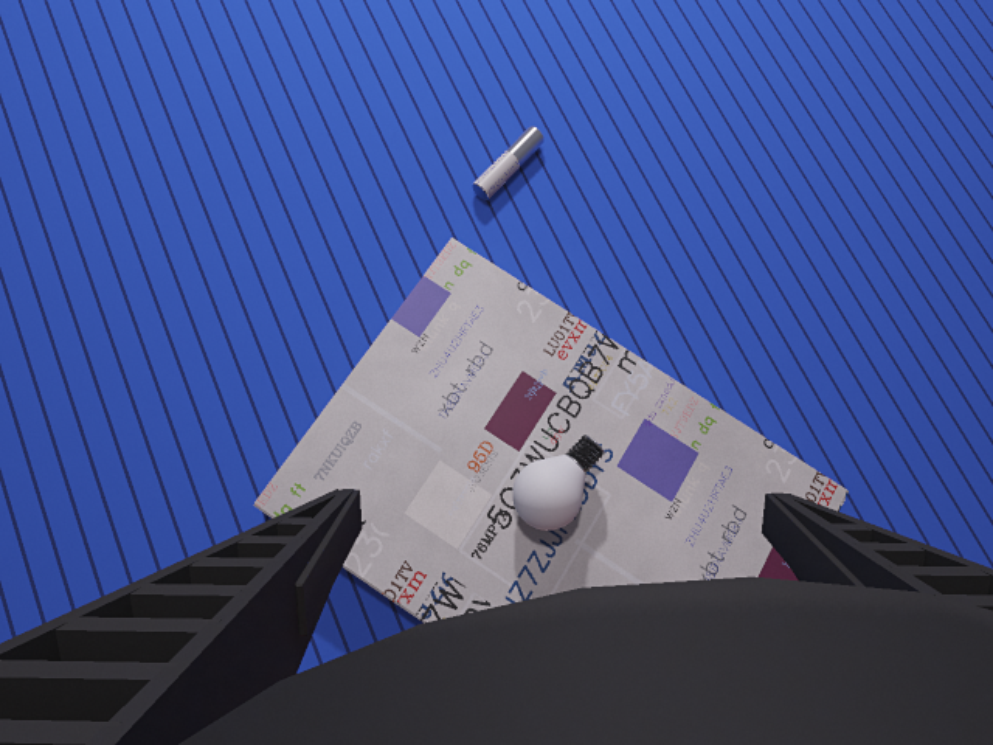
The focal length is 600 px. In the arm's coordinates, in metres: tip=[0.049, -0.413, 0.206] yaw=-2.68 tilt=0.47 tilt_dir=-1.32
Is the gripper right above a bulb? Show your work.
Bulb: at (554, 486)
Spot straight below the gripper: (503, 513)
Gap right in the picture ≈ 0.016 m
Gap up in the picture ≈ 0.010 m
Picture right, in the arm's axes = (cos(yaw), sin(yaw)) = (cos(-2.68), sin(-2.68)) = (-0.895, -0.445)
Picture up, in the arm's axes = (-sin(yaw), cos(yaw)) = (0.445, -0.895)
Move = gap right * picture right + gap up * picture up = 0.016 * (-0.895, -0.445) + 0.010 * (0.445, -0.895) = (-0.010, -0.016) m
New position = tip + move = (0.049, -0.413) + (-0.010, -0.016) = (0.039, -0.429) m
Distance to move = sqrt((-0.010)^2 + (-0.016)^2) = 0.019 m
Lined up (within 0.02 m)? 0.019 < 0.02, so yes
